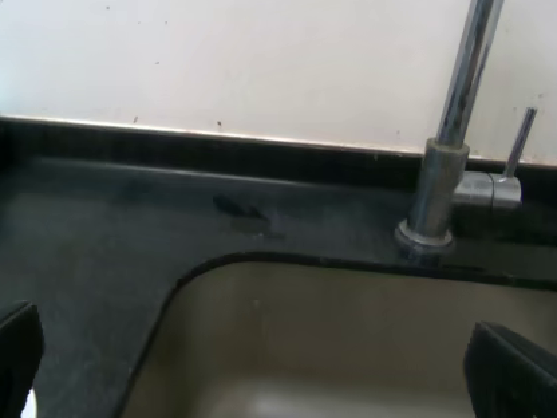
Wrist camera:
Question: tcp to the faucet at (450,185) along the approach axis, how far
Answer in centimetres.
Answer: 27.0 centimetres.

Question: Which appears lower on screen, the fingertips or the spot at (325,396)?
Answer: In the picture, the spot at (325,396) appears lower than the fingertips.

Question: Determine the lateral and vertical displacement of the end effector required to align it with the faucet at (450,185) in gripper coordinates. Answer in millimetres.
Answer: You'd move 167 millimetres right and 109 millimetres down.

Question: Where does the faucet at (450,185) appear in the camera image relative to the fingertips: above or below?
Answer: In the camera image, the faucet at (450,185) is above the fingertips.

